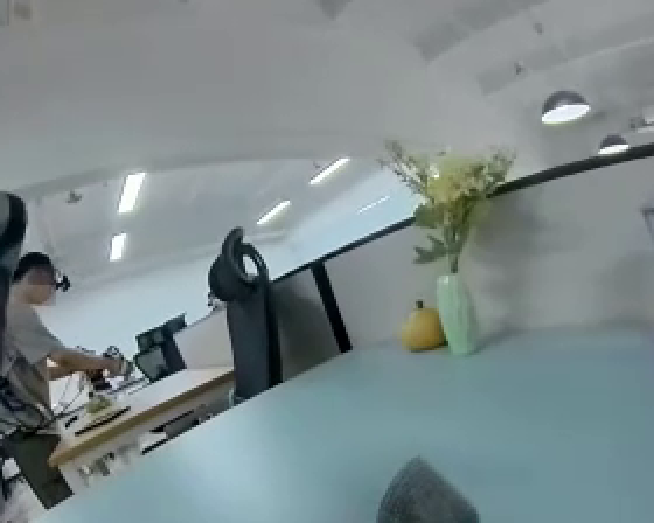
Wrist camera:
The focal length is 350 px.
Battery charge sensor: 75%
Q1. Which sits closer to the camera, the surface at <622, 442> or the surface at <295, 295>, in this frame?
A1. Pretty sure it's the surface at <622, 442>.

Q2. Does the surface at <232, 106> or the surface at <281, 201> sit farther from the camera?
A2. Probably the surface at <281, 201>.

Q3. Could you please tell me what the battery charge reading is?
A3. The battery charge reading is 75%.

Q4. Depth-wise, which is further back, the surface at <578, 330> or the spot @ <426, 517>?
A4. Looks like the surface at <578, 330>.

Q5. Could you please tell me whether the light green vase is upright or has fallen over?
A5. The light green vase is standing upright on the table.

Q6. Would you say the surface at <524, 449> sits under 0.1 meters away from the camera?
A6. no

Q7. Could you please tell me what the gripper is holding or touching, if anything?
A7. The gripper does not appear to be holding anything; only a dark grey, rounded tip shows at the bottom edge of the view.

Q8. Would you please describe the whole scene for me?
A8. This is a tilted view of a bright office with white walls and ceiling lights. A pale blue tabletop fills the foreground, with a light green vase of flowers and a yellow rounded object near a partition. On the left, a person in a grey top stands by a wooden-topped desk, and dark office chairs are nearby.

